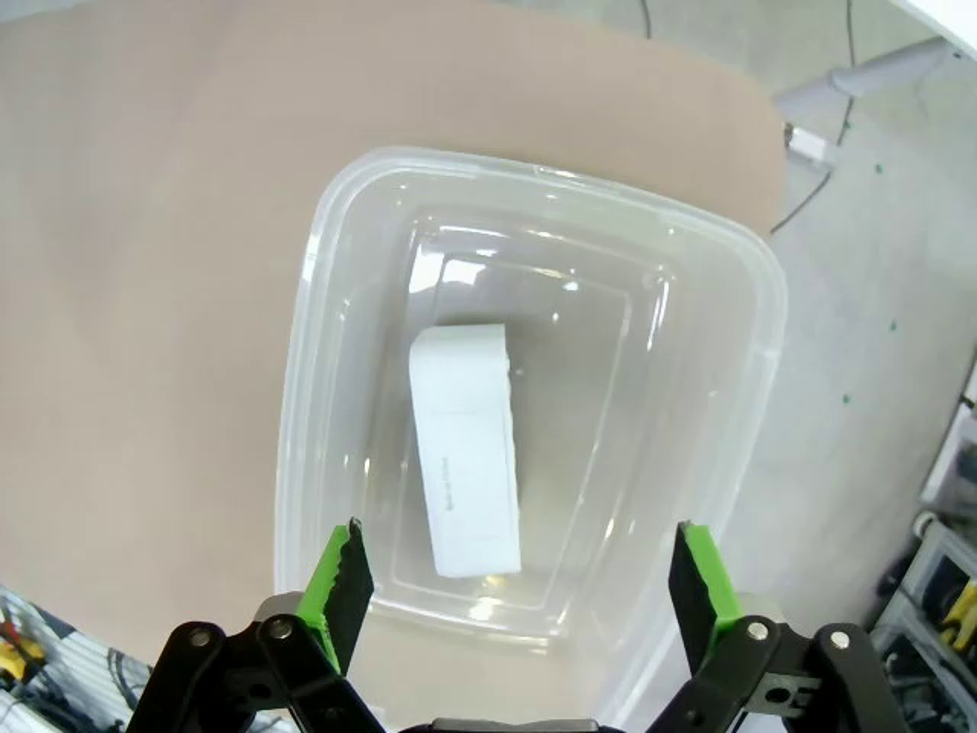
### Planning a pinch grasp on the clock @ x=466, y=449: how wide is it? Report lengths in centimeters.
4.7

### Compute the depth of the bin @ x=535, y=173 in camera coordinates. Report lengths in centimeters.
20.5

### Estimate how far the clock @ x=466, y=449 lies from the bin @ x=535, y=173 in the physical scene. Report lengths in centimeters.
13.7

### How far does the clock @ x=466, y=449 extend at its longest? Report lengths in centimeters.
13.9

